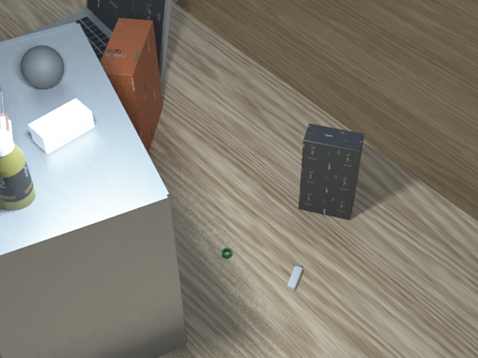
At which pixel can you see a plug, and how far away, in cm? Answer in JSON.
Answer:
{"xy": [295, 277], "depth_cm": 121.5}

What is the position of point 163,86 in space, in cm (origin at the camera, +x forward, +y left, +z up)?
(154.7, 15.4, 19.0)

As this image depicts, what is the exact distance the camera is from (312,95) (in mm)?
2757

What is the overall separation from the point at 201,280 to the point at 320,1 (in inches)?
85.38

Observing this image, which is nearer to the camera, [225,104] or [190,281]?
[190,281]

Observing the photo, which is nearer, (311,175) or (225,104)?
(311,175)

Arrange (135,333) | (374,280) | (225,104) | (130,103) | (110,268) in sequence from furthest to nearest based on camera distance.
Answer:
1. (225,104)
2. (130,103)
3. (374,280)
4. (135,333)
5. (110,268)

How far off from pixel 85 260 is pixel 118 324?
0.160 meters

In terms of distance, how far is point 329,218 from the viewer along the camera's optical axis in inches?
51.44

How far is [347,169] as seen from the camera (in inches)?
47.77

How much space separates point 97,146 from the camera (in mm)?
948

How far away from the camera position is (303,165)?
1.237 meters

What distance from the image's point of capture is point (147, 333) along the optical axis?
3.516ft

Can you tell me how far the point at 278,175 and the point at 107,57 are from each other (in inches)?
14.53

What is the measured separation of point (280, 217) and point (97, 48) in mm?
591

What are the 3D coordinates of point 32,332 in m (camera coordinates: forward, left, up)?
(0.956, 0.261, -0.194)

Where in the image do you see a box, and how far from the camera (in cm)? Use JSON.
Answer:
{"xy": [135, 74], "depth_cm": 126.7}

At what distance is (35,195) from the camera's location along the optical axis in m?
0.892

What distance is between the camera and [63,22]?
1679mm
